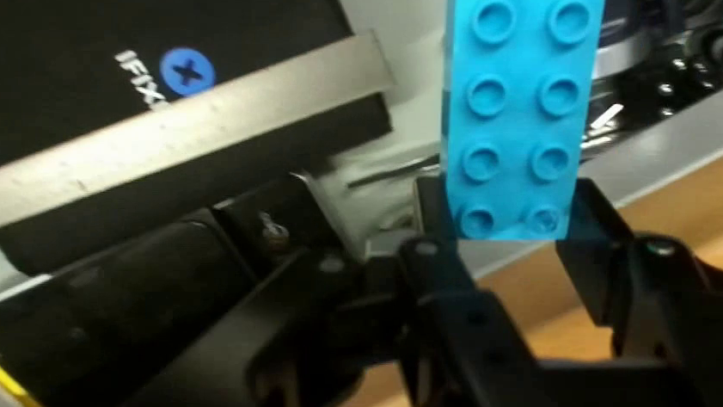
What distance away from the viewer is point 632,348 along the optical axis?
0.380ft

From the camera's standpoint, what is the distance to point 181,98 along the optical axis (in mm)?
251

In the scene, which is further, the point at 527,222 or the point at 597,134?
the point at 597,134

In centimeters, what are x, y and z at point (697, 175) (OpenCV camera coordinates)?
(10.9, -0.9, 19.9)

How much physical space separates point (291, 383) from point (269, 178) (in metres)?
0.24

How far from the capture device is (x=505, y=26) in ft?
0.46

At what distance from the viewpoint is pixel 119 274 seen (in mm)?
393

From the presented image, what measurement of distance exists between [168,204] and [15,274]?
127 millimetres

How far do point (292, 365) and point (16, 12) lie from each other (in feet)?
0.64

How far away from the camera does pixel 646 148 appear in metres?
0.22

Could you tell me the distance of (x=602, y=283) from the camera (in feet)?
0.45

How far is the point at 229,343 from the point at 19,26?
0.19 metres

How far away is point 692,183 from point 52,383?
0.41m

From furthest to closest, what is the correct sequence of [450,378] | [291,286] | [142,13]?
[142,13] > [291,286] > [450,378]

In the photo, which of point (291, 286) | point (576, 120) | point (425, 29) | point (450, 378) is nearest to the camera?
point (450, 378)

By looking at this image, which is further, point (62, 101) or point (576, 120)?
point (62, 101)

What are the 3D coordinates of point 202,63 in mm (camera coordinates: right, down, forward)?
(-61, -54, 244)

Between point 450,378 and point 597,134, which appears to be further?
point 597,134

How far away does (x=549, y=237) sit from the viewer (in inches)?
6.42

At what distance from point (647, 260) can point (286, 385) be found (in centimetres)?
7.2

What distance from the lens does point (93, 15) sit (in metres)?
0.23

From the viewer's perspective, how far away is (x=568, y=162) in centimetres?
15.4

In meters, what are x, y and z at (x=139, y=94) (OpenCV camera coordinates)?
(-0.086, -0.042, 0.249)
